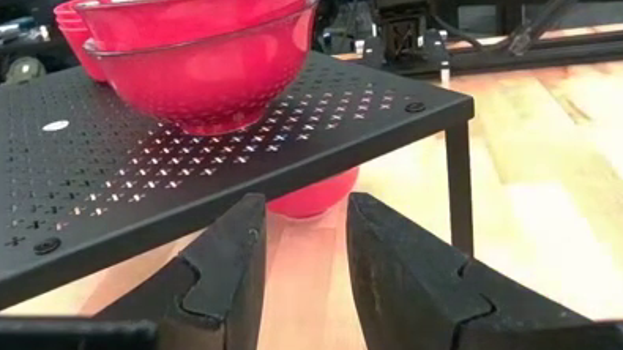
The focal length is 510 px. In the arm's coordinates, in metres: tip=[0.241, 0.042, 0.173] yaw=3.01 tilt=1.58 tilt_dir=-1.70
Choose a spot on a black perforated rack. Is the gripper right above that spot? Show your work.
Black perforated rack: pixel (226, 147)
Spot straight below the gripper: below the picture
Offset right in the picture ≈ -0.034 m
Offset up in the picture ≈ 0.133 m
Picture right, in the arm's axes = (cos(yaw), sin(yaw)) = (cos(3.01), sin(3.01)) = (-0.991, 0.131)
Picture up, in the arm's axes = (-sin(yaw), cos(yaw)) = (-0.131, -0.991)
Move = offset right × picture right + offset up × picture up = -0.034 × (-0.991, 0.131) + 0.133 × (-0.131, -0.991) = (0.016, -0.136) m
Goal = tip + move = (0.241, 0.042) + (0.016, -0.136) = (0.257, -0.094) m
Distance to move = √(0.016² + (-0.136)²) = 0.137 m
Lined up (within 0.02 m)? 0.137 ≥ 0.02, so no
